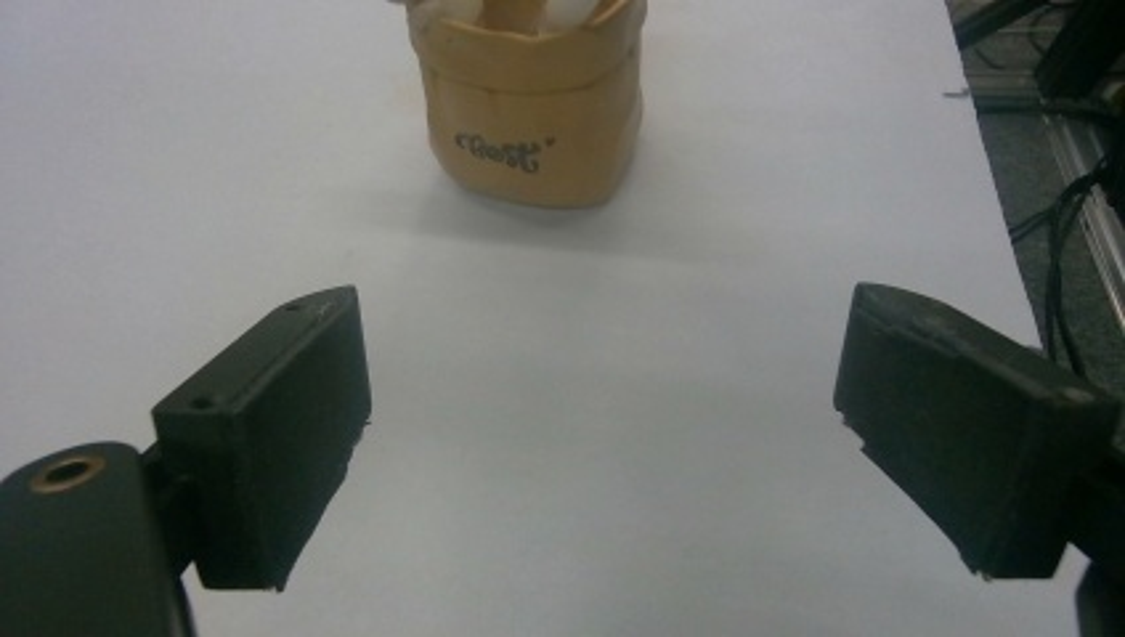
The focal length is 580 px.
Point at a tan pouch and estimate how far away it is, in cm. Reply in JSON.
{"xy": [531, 96], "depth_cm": 18.0}
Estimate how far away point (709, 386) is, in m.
0.185
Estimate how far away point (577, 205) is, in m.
0.222
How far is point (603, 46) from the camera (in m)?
0.171
